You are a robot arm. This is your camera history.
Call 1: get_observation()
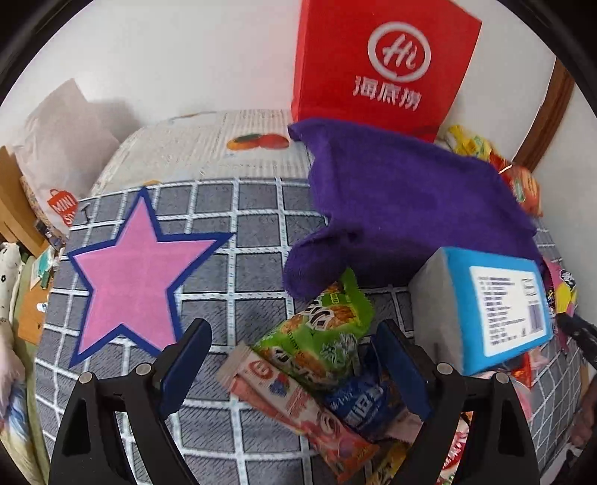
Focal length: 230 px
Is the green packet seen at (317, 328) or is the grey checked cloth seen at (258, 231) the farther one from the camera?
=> The grey checked cloth
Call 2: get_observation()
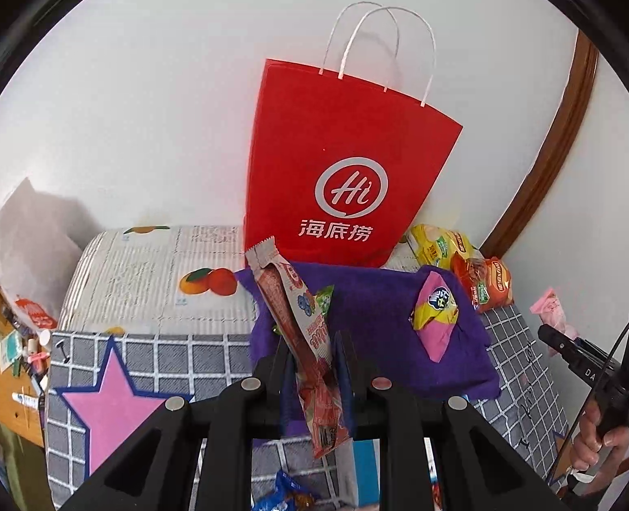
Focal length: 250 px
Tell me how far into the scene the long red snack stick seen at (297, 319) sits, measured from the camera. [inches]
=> 3.6 inches
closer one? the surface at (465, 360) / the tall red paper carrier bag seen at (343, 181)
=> The tall red paper carrier bag seen at (343, 181)
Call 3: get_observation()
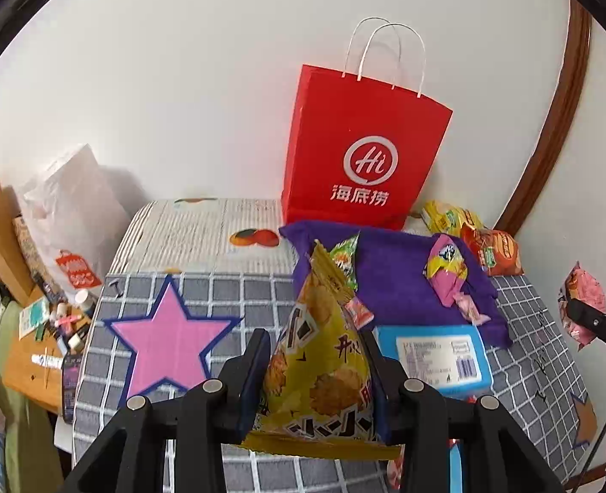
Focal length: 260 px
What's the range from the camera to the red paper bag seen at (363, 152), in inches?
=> 14.1 inches
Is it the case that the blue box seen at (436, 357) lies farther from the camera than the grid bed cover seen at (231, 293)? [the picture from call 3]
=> No
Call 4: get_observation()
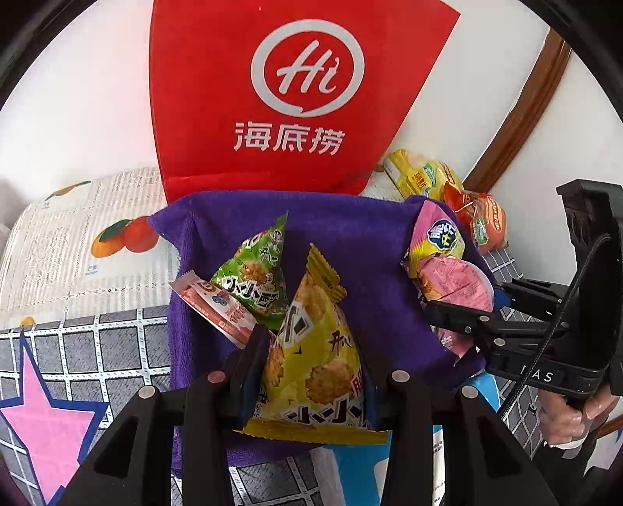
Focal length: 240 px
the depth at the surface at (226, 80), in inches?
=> 4.6 inches
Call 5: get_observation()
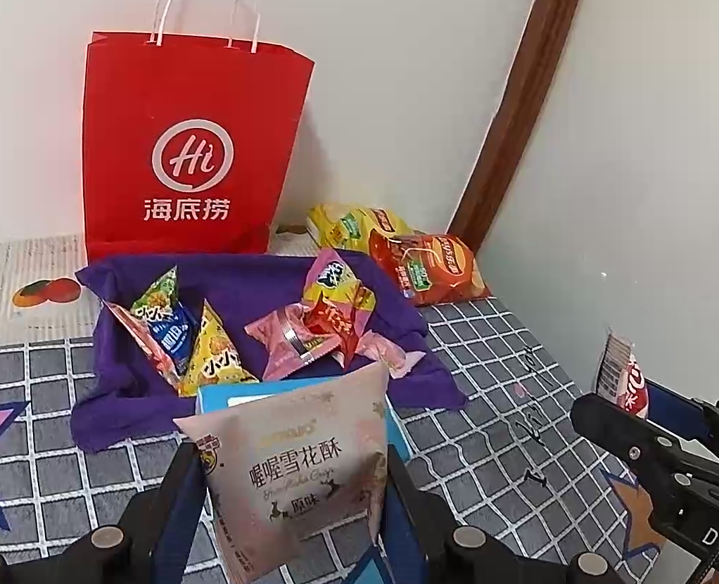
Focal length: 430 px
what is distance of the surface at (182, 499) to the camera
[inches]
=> 3.2 inches
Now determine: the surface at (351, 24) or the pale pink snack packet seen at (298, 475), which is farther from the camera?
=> The surface at (351, 24)
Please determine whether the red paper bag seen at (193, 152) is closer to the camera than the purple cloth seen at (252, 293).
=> Yes
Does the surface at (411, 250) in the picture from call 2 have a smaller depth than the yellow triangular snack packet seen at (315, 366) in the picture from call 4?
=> No
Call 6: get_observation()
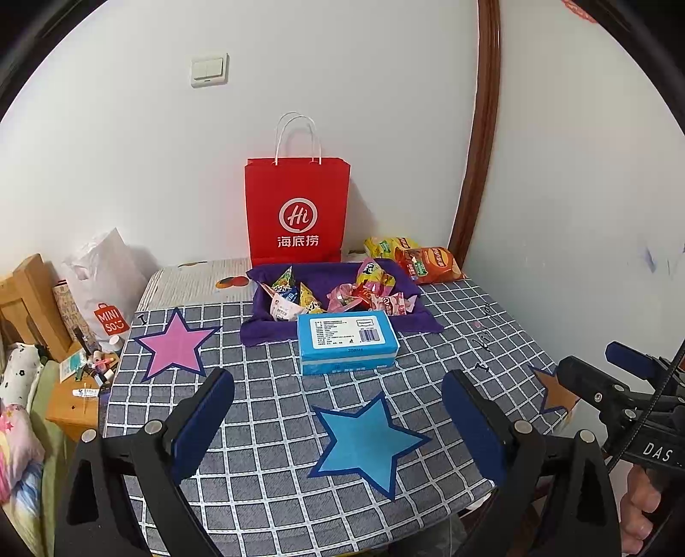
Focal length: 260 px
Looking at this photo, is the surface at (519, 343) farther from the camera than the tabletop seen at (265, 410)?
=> Yes
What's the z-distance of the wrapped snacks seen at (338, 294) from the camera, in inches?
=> 20.2 inches
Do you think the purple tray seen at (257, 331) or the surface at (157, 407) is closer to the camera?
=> The surface at (157, 407)
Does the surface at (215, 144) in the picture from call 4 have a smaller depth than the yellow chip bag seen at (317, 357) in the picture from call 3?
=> No
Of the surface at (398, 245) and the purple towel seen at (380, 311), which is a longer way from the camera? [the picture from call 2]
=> The surface at (398, 245)
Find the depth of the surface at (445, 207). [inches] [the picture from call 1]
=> 9.4 inches
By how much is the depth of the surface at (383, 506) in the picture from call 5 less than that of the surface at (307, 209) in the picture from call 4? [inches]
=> 5.2 inches
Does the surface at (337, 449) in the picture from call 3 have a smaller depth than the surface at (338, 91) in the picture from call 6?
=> Yes
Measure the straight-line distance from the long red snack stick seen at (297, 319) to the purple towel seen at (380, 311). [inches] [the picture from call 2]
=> 11.2 inches
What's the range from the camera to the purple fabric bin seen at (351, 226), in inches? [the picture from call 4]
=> 9.9 inches
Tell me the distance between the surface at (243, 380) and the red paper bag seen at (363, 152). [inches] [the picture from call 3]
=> 13.9 inches
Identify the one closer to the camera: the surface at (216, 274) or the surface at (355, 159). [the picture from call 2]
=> The surface at (355, 159)
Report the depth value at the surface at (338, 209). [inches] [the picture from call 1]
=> 6.4 inches
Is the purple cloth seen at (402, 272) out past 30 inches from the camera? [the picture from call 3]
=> No
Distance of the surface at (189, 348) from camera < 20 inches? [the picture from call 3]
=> Yes
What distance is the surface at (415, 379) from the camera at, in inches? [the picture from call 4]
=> 2.8 inches
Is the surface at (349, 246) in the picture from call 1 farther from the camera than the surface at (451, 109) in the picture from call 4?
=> No
